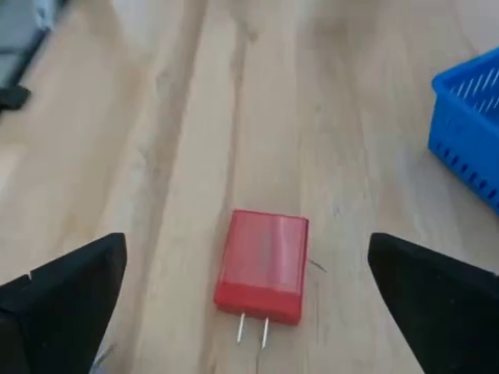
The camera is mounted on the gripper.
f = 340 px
1. Tell me the gap between the fingertips and the red charger block. No need to be exact. Write numbers in words.
seven centimetres
